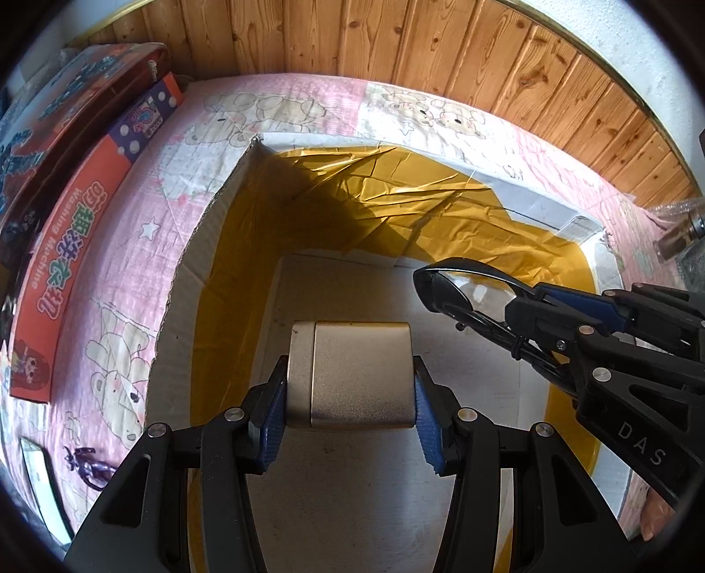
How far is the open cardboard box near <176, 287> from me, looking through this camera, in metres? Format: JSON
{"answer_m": 0.084}
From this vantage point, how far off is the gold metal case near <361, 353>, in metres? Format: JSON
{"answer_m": 0.104}
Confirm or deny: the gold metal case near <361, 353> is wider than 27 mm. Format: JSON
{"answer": true}
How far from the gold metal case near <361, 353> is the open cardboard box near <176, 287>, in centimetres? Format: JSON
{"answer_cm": 7.4}
